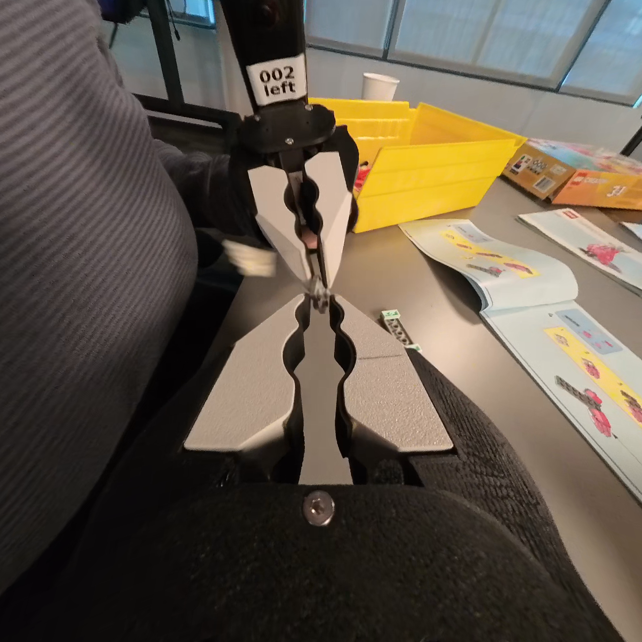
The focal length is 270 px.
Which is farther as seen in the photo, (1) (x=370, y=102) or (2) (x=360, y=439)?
(1) (x=370, y=102)

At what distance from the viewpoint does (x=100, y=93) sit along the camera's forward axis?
154mm

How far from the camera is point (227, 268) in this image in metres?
0.455

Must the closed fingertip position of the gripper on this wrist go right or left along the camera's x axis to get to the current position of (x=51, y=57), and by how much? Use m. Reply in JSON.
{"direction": "left", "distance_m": 0.125}

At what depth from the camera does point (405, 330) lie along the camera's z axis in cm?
23.5

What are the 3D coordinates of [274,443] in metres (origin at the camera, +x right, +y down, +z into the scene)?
(-0.012, 0.031, 0.069)

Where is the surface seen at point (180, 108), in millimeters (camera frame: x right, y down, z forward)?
(-783, -1184, 1504)

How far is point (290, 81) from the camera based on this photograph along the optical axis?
7.44 inches

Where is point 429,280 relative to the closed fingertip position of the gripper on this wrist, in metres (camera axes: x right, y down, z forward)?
(0.121, -0.031, 0.145)

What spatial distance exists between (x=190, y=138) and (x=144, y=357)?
2850mm

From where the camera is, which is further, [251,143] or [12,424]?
[251,143]

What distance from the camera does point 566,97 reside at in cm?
236.1

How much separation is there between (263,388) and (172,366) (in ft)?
0.487

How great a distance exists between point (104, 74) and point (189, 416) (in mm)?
215

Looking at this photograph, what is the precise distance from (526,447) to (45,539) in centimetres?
27.0

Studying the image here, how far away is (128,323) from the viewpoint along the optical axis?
0.164 meters

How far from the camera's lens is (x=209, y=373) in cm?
8.6

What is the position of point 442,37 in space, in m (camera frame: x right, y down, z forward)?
(0.998, -2.331, 2.213)

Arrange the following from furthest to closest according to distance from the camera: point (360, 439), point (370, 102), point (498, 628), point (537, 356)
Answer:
point (370, 102), point (537, 356), point (360, 439), point (498, 628)

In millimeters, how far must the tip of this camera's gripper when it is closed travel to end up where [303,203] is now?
95

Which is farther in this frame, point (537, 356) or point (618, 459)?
point (537, 356)

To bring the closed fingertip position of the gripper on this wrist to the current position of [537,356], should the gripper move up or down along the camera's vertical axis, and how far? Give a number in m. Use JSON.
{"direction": "down", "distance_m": 0.045}

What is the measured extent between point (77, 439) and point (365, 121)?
0.542 metres

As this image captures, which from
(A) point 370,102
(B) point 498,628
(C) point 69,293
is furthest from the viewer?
(A) point 370,102

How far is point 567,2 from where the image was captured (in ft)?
6.656

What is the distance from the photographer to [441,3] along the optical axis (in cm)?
209.2

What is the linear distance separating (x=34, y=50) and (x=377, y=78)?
714 mm
